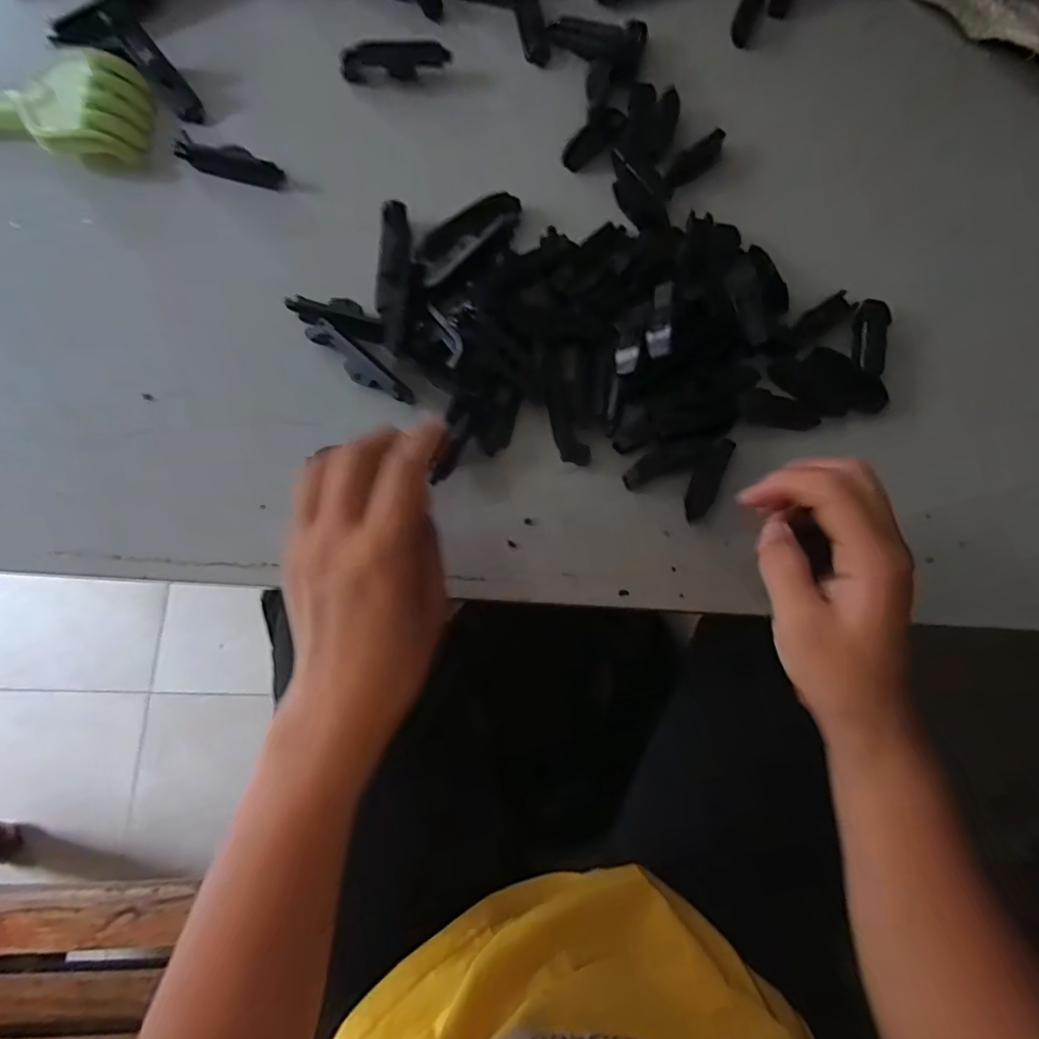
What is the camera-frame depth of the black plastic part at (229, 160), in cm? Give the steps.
Opposite edges: (173, 146), (286, 177)
Physical size parallel to the image plane ≈ 7.6 cm
Size in pixels = √((286 - 173)² + (177 - 146)²) = 117 px
Focal length ≈ 570 px
Distance from the camera = focal length × physical size / size in pixels = 570 × 7.6 / 117 = 37.0 cm
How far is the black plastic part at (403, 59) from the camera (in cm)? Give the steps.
Opposite edges: (340, 63), (451, 58)
Physical size parallel to the image plane ≈ 7.6 cm
Size in pixels = √((451 - 340)² + (63 - 58)²) = 111 px
Distance from the camera = focal length × physical size / size in pixels = 570 × 7.6 / 111 = 39.0 cm
